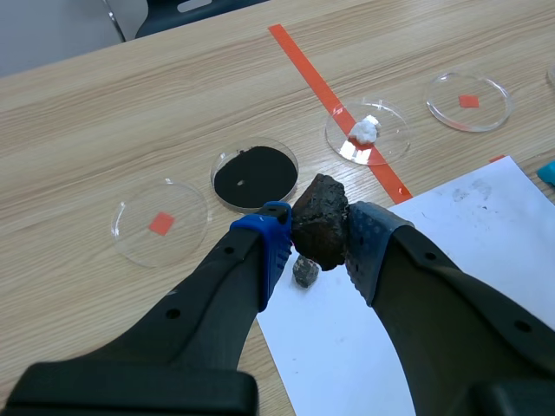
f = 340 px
I want to know how far the spot at pixel (x=269, y=304) is from the camera. (in m) Number only.
=> 0.280
The spot at pixel (x=310, y=216) and the white paper near (x=468, y=230): how much farther off is the second one, in m? Number only.
=> 0.168
Distance from camera: which is greater, the spot at pixel (x=533, y=53) or the spot at pixel (x=208, y=243)?
=> spot at pixel (x=533, y=53)
Quick one: depth of the spot at pixel (x=178, y=337), in m? Number only.
=> 0.071
From where the camera is, is the spot at pixel (x=330, y=322) the more distant one compared to the spot at pixel (x=471, y=169)? (Y/N)
=> N
How far is the white paper near (x=468, y=230) away from the spot at pixel (x=533, y=53), in m? Number only.
=> 0.290
Estimate, in the real 3D scene, the distance from the spot at pixel (x=208, y=243) to the spot at pixel (x=269, y=304). (in m) Number only.
=> 0.080
distance from the spot at pixel (x=330, y=322) to the spot at pixel (x=310, y=216), in m? Number only.
=> 0.160
